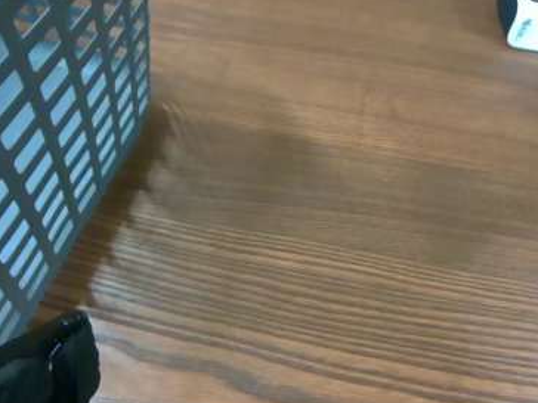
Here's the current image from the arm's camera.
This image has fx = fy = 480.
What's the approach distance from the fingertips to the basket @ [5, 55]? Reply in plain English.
154 millimeters ahead.
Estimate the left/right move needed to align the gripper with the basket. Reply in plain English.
153 millimeters left, roughly.
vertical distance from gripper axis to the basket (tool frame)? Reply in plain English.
Offset is 21 millimeters up.
